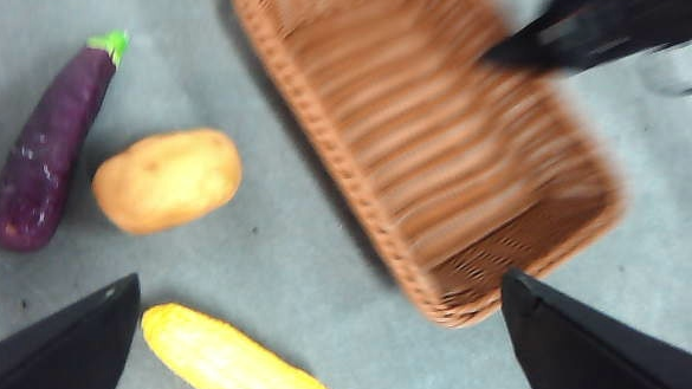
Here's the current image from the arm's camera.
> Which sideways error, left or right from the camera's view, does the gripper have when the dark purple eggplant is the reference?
right
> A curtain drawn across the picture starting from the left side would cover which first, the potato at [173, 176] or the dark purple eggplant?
the dark purple eggplant
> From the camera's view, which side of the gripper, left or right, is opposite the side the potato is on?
right
